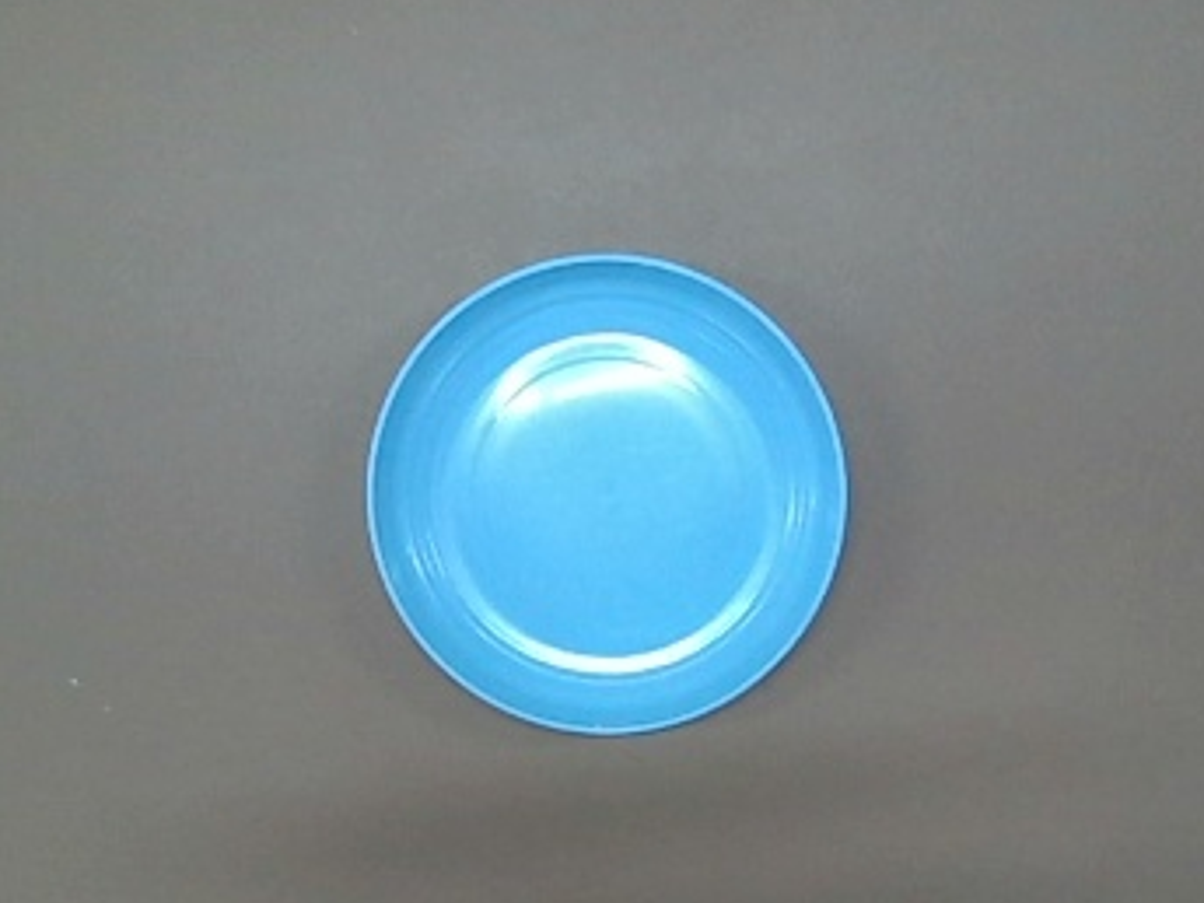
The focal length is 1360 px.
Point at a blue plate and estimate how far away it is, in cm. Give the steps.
Pixel: (603, 463)
Edge pixels: (369, 495), (845, 495)
Span in the image = 845 - 369 = 476 px
Actual span ≈ 19.6 cm
Depth = focal length * actual span / span in the image = 1360 * 19.6 / 476 = 56.0 cm
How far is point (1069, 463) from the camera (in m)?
0.583
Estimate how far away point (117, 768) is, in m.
0.596
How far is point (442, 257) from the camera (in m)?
0.573
